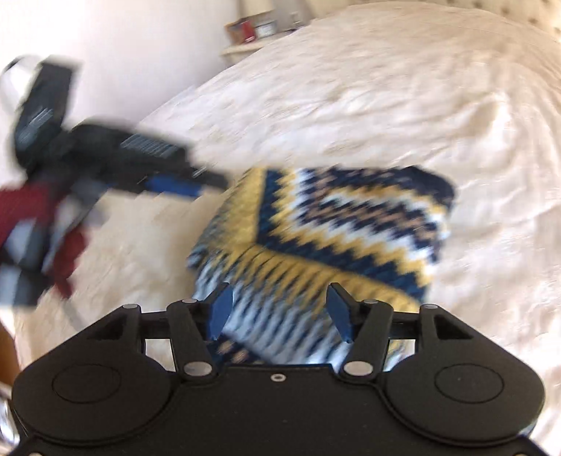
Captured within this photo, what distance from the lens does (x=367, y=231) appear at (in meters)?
0.218

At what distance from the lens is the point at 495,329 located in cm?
17.1

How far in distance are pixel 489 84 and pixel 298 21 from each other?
151.9cm

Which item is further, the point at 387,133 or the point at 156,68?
the point at 156,68

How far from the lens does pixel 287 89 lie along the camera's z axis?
1.829 ft

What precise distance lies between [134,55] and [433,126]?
148.8 cm

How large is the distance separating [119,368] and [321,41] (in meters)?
1.041

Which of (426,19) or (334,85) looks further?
(426,19)

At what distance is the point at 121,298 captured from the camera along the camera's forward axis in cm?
30.0

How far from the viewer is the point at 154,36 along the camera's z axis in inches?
44.73

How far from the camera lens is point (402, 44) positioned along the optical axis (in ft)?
2.156

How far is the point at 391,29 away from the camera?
788 millimetres

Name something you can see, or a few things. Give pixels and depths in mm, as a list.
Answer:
- bedspread (403, 82): 484 mm

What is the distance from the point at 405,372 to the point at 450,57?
0.851 m

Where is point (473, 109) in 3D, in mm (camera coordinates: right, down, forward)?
(351, -216, 369)

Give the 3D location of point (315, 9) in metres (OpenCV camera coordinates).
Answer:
(0.219, -1.370, 1.293)

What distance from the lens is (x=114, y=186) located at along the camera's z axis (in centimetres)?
15.4

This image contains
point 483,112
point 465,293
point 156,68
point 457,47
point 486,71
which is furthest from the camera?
point 156,68
